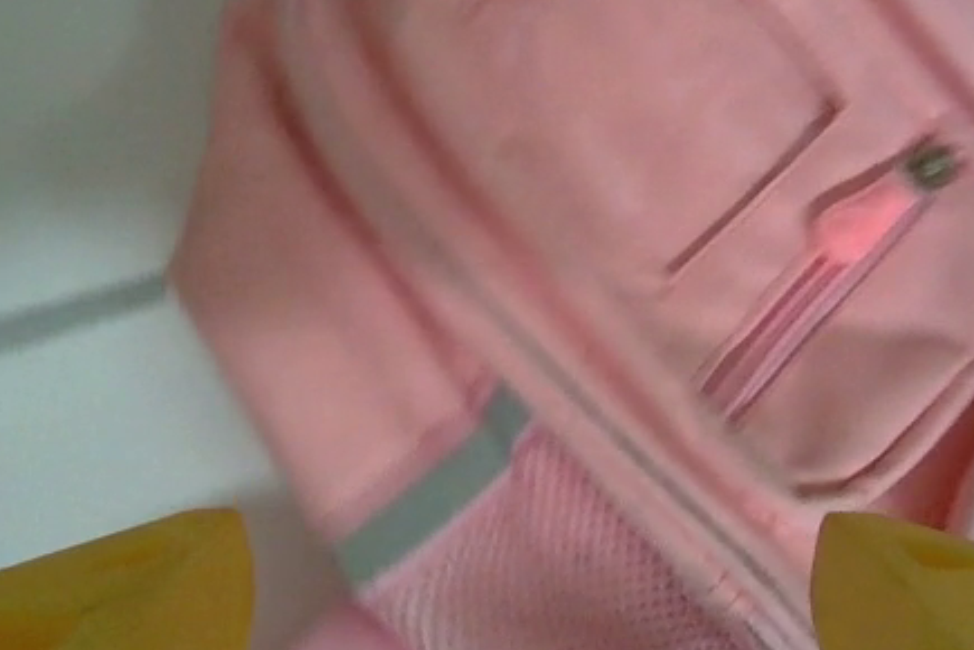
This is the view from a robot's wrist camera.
To line the gripper up with the pink fabric backpack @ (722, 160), it needs to move 47 millimeters right.
The fingertips would come level with the pink fabric backpack after a forward move of 129 millimeters.
